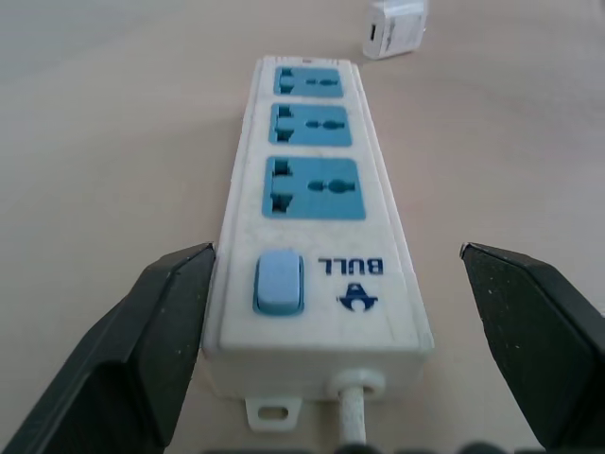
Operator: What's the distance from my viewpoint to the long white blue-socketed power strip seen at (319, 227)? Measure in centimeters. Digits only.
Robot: 11.1
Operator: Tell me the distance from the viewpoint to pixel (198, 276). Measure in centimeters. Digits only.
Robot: 9.0
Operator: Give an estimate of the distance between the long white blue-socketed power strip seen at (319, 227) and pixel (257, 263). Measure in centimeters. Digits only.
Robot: 2.2
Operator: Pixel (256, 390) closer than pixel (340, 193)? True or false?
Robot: True
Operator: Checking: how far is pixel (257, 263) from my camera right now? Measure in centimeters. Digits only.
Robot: 10.0
